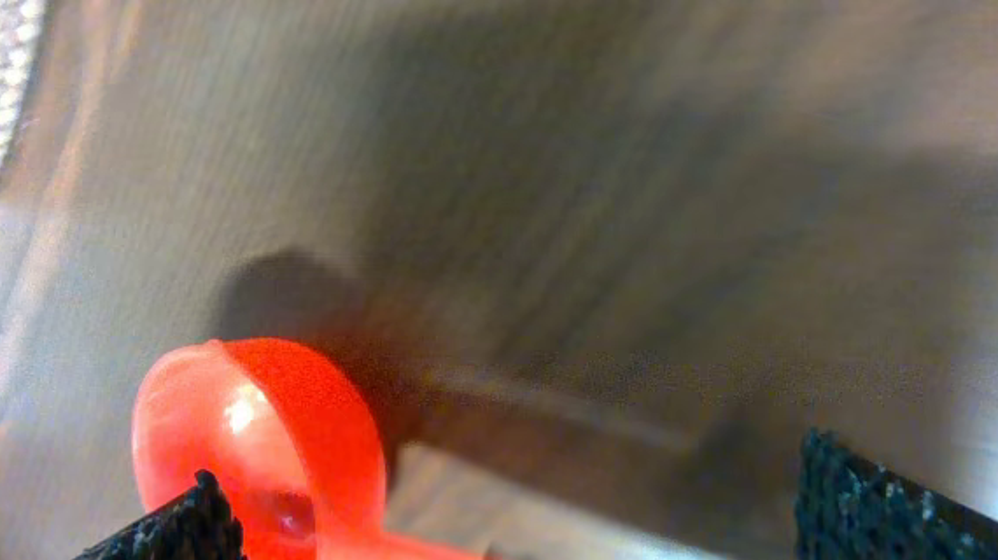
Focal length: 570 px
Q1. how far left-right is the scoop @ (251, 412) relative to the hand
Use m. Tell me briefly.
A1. 0.059 meters to the left or so.

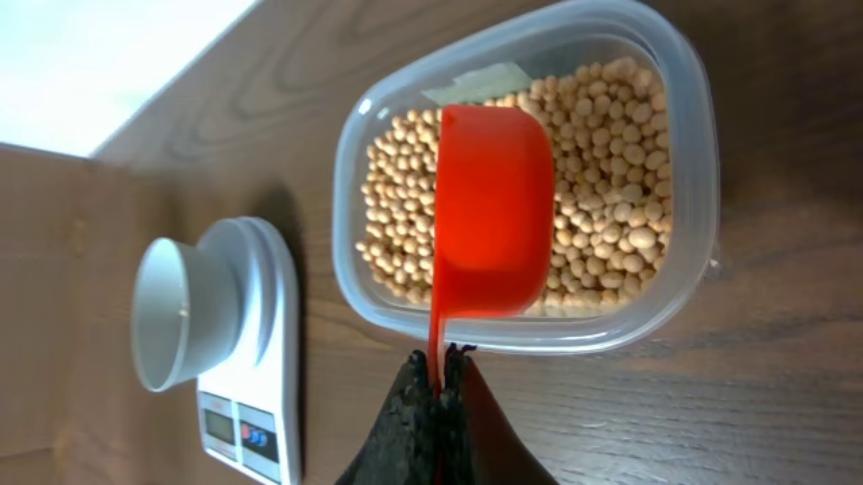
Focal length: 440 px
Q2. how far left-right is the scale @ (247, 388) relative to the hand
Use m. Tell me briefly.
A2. 0.152 meters to the left or so.

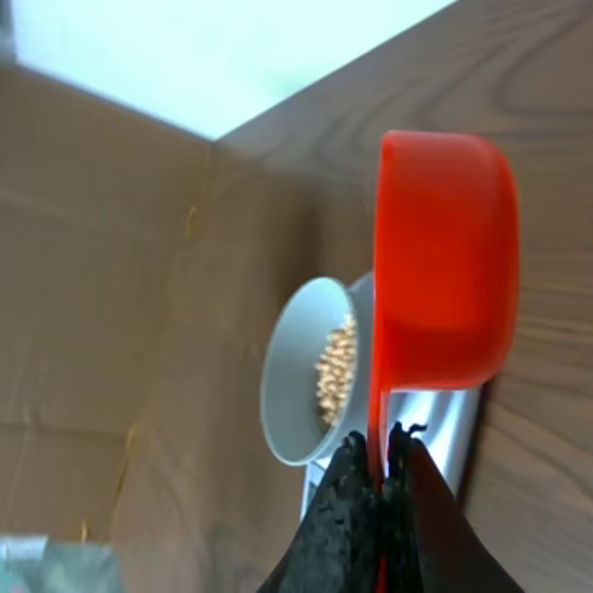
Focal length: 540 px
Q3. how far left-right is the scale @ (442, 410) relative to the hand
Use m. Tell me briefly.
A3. 0.044 meters to the right or so.

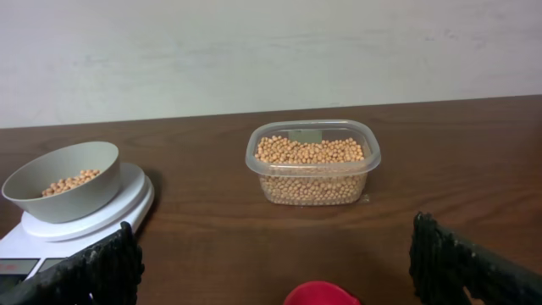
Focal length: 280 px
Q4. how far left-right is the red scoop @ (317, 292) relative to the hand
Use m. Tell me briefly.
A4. 0.038 meters to the right or so.

